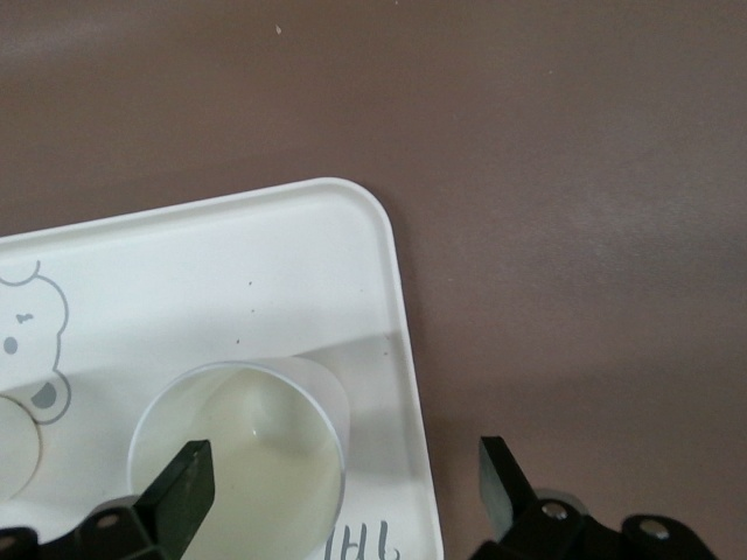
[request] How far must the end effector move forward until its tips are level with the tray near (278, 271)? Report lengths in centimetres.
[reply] Looks like 8 cm.
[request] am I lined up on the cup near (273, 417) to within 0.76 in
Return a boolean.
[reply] false
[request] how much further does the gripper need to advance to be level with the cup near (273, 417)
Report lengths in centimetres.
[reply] Something like 7 cm.
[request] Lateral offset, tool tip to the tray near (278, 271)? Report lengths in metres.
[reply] 0.04 m to the left.
